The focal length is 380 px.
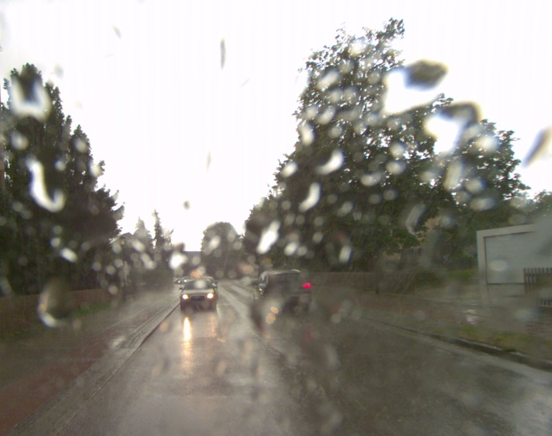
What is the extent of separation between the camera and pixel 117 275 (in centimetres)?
2034

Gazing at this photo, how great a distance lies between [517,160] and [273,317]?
56.6ft

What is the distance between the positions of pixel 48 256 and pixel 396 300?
15.0 meters

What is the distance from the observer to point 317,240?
2921 centimetres

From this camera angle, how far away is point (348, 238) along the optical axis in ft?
98.7

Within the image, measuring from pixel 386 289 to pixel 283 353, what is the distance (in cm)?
1283

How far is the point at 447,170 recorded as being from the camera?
83.8 ft

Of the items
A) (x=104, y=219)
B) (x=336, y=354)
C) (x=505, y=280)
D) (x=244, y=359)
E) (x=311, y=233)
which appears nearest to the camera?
(x=244, y=359)

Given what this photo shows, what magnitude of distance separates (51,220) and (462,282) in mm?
19918

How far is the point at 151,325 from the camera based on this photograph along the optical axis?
37.4 ft

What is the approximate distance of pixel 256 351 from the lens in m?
7.96

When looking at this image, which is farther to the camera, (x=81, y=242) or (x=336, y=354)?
(x=81, y=242)

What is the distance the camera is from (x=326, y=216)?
24.8m

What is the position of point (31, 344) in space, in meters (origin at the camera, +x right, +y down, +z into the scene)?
(-6.99, 3.50, 9.21)

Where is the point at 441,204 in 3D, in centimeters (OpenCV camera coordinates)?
(939, -57, 2640)

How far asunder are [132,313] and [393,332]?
421 inches

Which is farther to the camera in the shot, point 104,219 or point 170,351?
point 104,219

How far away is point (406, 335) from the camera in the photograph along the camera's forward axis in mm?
10124

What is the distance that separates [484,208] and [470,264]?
8836 millimetres

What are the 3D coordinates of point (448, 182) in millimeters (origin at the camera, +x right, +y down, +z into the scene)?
(9136, -1707, 24978)

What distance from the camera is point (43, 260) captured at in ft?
41.4

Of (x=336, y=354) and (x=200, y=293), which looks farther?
(x=200, y=293)

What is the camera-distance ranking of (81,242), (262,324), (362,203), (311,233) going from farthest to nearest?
(311,233) → (362,203) → (81,242) → (262,324)
